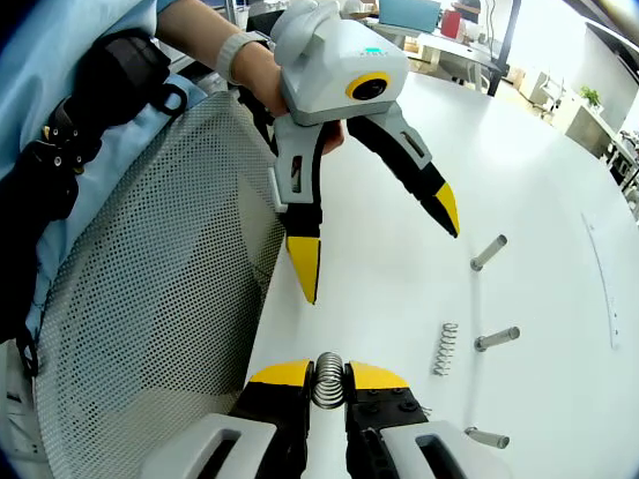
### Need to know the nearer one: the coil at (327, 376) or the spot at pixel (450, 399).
coil at (327, 376)

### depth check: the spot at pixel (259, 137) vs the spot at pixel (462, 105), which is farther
spot at pixel (462, 105)

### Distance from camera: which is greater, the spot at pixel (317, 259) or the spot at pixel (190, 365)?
spot at pixel (190, 365)

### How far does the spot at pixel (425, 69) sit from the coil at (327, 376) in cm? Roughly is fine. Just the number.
352

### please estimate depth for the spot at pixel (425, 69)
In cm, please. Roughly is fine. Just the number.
241

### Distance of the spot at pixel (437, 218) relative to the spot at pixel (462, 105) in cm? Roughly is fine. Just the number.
48

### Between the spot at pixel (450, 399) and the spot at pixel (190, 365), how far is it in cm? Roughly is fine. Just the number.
25

